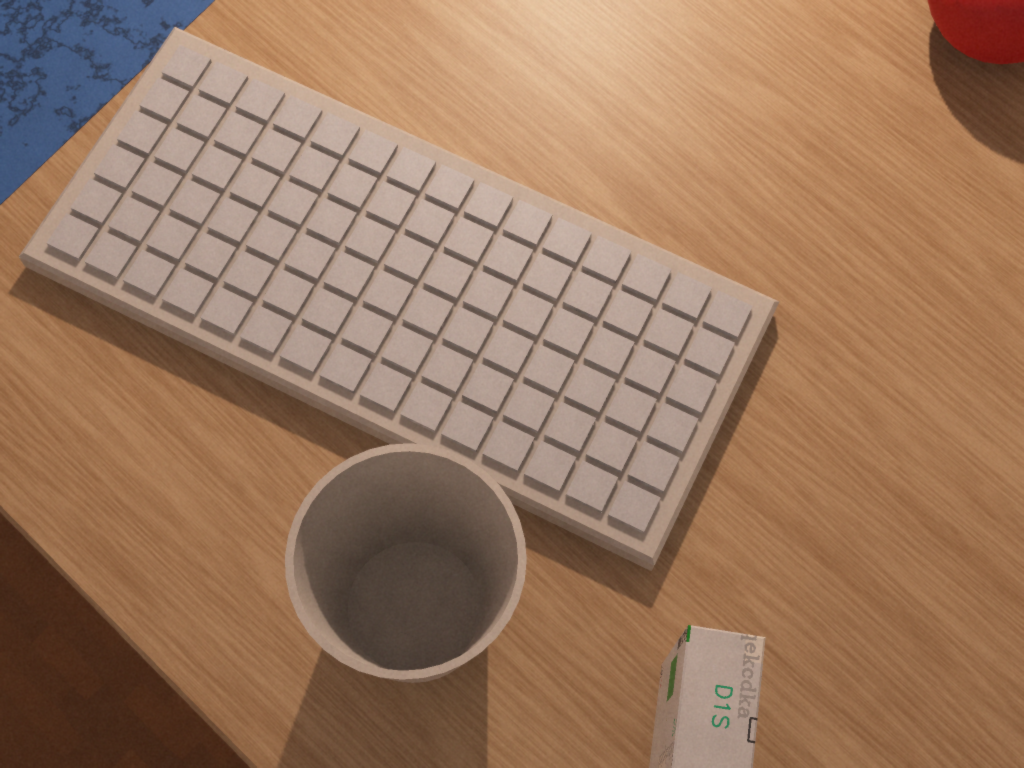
Prompt: Which sits further from the lens, the spot at x=173, y=144 or the spot at x=697, y=654?
Response: the spot at x=173, y=144

Prompt: Less than 80 cm from the camera: is that where the cup at pixel x=405, y=561 is? (yes/no)
Response: yes

Prompt: Estimate depth: the keyboard at pixel x=407, y=291. Round it.
Response: 65 cm

Prompt: Camera-to-spot at x=173, y=435 range? Round it.
Response: 64 cm

Prompt: what is distance of the spot at x=404, y=138 to the camera
Round it.
Response: 68 cm

